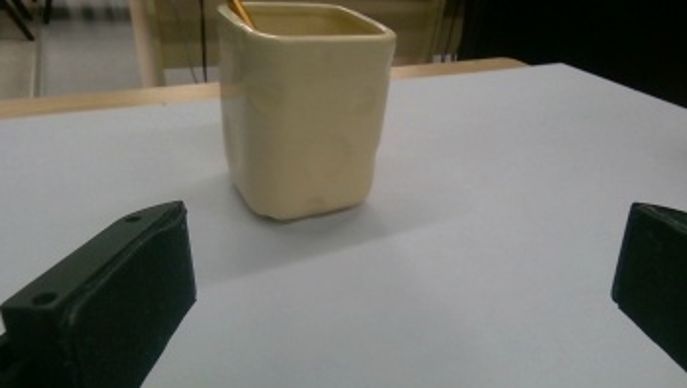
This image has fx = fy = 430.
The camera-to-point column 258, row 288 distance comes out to 8.8 inches.
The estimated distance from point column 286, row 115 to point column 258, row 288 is 3.6 inches.
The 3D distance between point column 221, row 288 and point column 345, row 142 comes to 4.1 inches.
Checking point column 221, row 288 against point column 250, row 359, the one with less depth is point column 250, row 359.
